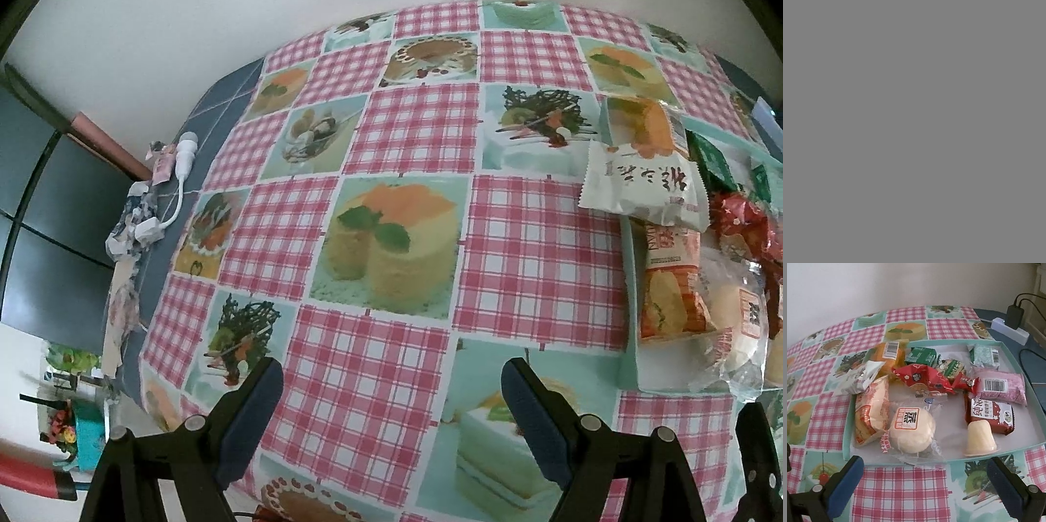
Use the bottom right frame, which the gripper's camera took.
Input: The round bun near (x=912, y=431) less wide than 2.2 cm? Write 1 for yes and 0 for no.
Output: 0
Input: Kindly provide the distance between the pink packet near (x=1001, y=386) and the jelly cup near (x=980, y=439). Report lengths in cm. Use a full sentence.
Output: As the crow flies, the pink packet near (x=1001, y=386) to the jelly cup near (x=980, y=439) is 9.6 cm.
